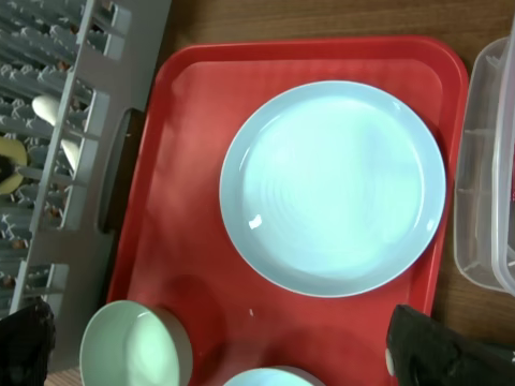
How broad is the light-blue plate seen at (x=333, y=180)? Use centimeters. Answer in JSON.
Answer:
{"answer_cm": 18.6}
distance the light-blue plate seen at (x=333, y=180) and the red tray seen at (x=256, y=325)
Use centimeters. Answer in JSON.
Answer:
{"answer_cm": 14.9}
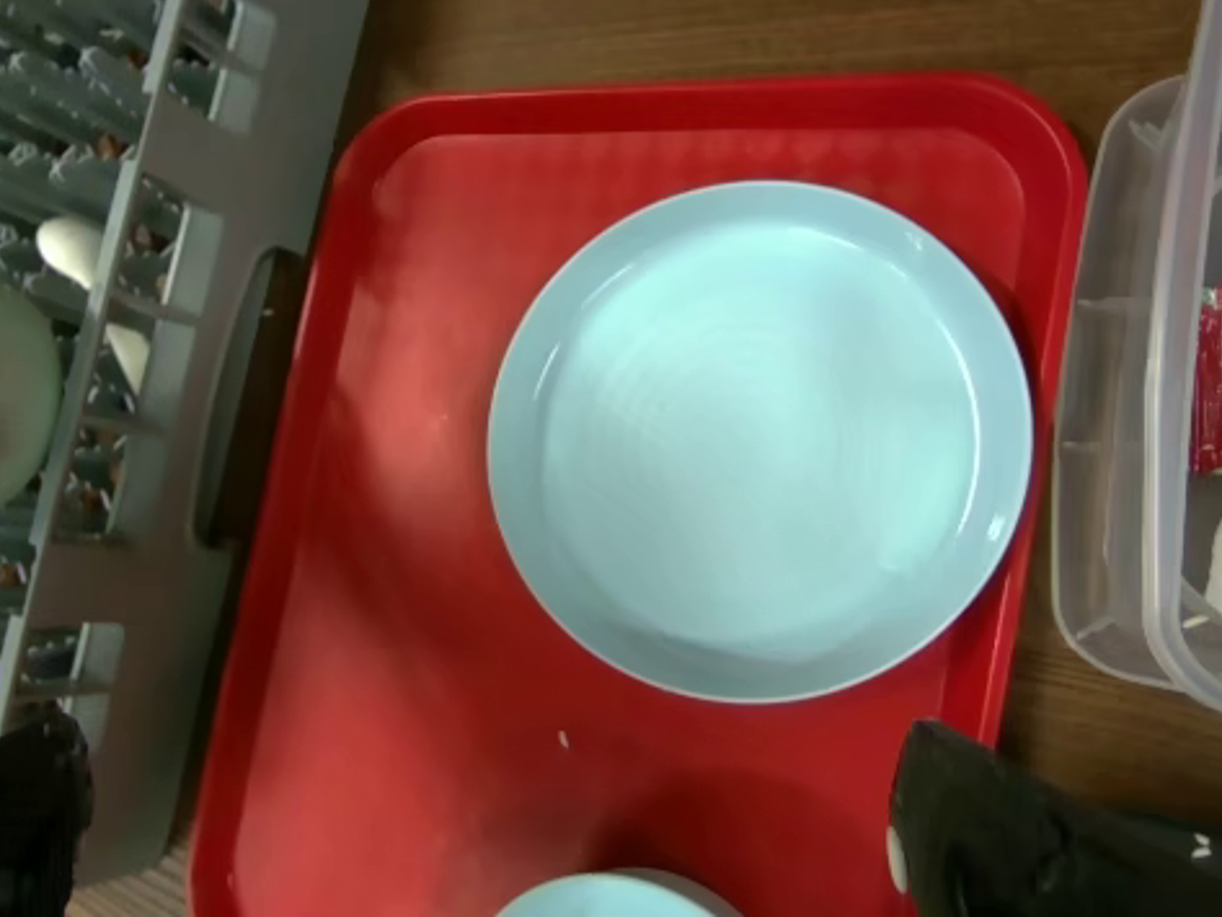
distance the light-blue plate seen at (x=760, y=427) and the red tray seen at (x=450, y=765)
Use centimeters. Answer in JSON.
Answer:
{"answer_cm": 18.3}
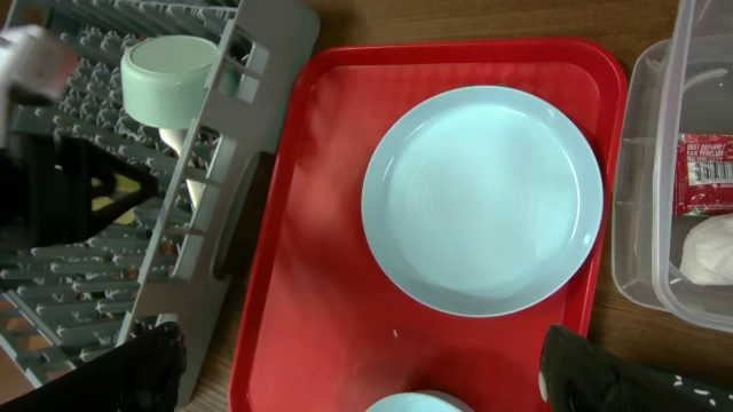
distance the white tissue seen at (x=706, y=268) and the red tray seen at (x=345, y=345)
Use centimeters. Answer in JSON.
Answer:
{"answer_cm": 26.9}
